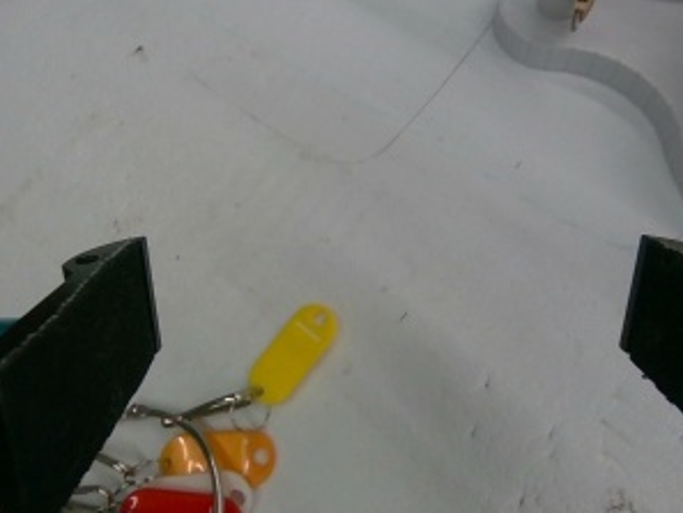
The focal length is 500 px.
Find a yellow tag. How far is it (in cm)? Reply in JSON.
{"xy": [297, 348], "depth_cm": 21.4}
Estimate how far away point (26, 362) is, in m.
0.061
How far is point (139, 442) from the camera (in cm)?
21.2
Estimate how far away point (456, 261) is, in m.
0.218
